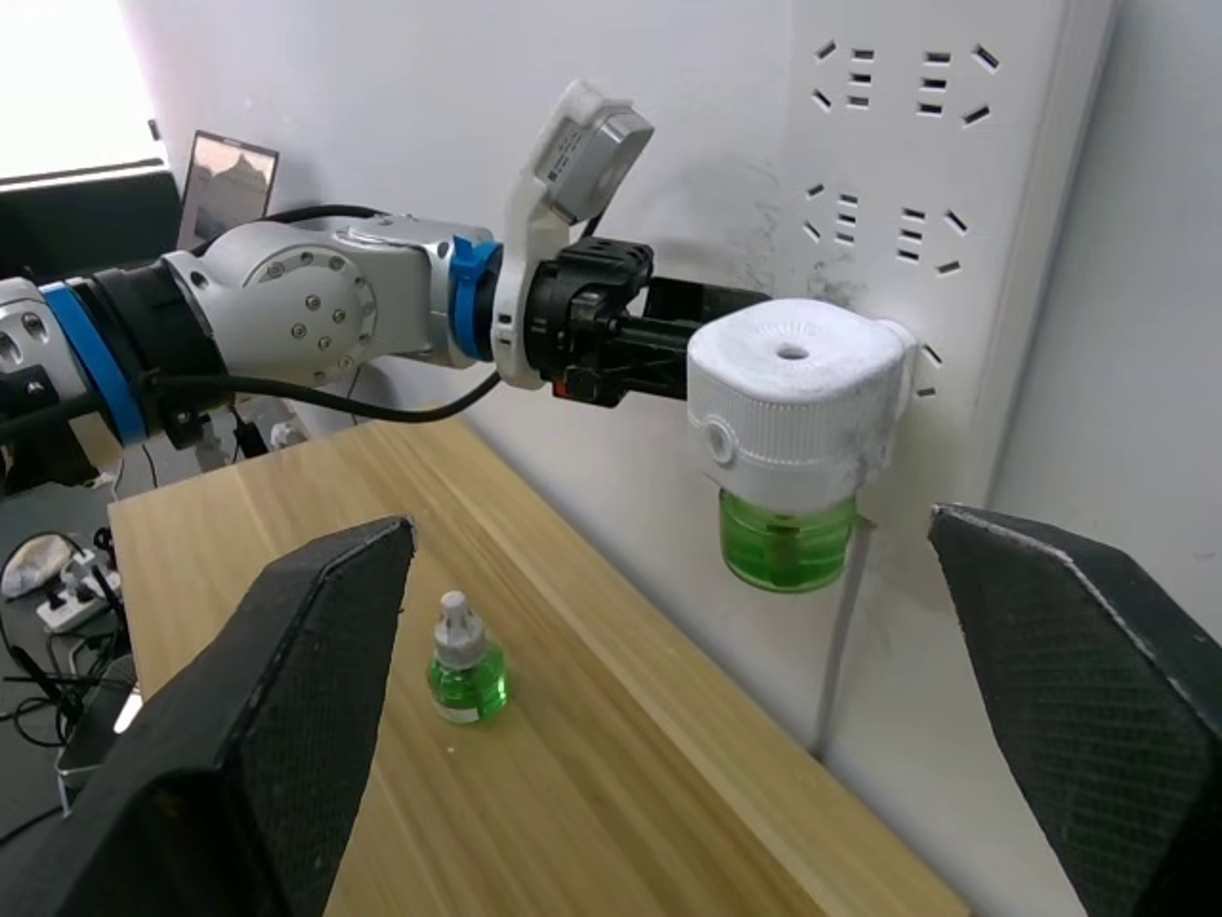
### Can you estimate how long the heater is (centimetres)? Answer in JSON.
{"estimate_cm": 9.4}

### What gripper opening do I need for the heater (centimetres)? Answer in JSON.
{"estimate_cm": 6.3}

